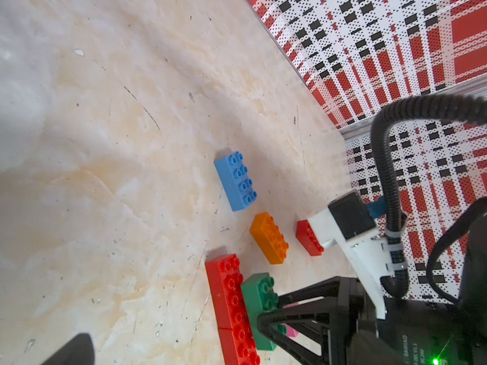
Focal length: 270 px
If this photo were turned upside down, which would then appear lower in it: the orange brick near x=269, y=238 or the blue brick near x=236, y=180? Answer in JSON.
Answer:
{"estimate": "the blue brick"}
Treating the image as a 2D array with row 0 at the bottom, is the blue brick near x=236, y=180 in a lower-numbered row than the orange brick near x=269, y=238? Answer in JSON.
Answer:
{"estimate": "no"}
